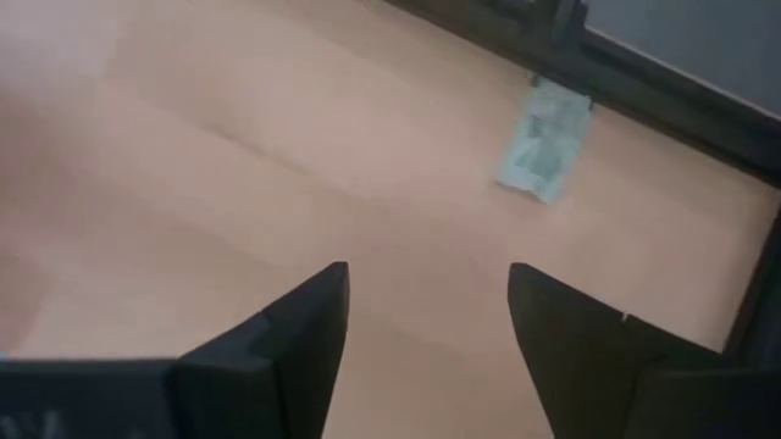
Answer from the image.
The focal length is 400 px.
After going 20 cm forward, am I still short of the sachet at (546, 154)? No.
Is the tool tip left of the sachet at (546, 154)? Yes.
